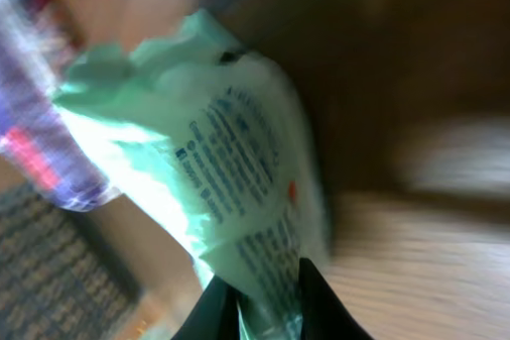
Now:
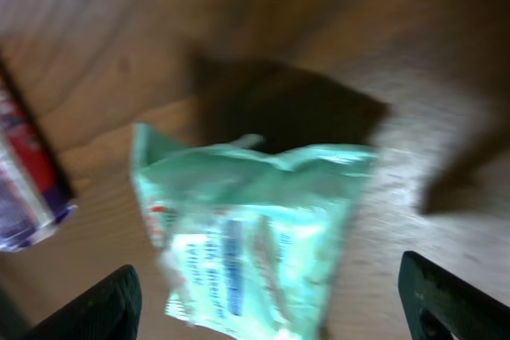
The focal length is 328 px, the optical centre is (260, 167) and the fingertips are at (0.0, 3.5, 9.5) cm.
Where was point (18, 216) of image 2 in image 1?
[84, 172]
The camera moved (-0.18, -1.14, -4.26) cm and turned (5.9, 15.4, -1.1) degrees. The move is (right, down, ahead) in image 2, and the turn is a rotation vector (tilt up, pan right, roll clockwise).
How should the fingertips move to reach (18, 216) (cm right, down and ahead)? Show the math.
In image 1: (84, 172)
Lens distortion: small
With the camera's turn undone = (84, 172) rotated by (-5.9, -15.4, 1.1) degrees = (-55, 206)
Disparity in x = -55 − 18 = -73 px
Pixels from centre = -55 − 260 = -315 px
Depth = (focal length × move right − pixels from centre × move ahead) ÷ disparity = (328 × (-0.18) − (-315) × (-4.26)) ÷ (-73) = (-59.04 − 1341.9) ÷ (-73) = -1400.94 ÷ (-73) = 19.2 cm
Right of the camera = (x − centre x) × depth ÷ focal length = (18 − 260) × 19.2 ÷ 328 = -14.2 cm
Down from the camera = (y − centre y) × depth ÷ focal length = (216 − 167) × 19.2 ÷ 328 = 2.9 cm
From the fingertips = (right, down, depth) − fingertips = (-14.2, 2.9, 19.2) − (0.0, 3.5, 9.5) = (-14.2, -0.6, 9.7) cm
Would the fingertips close on that exact spot? no
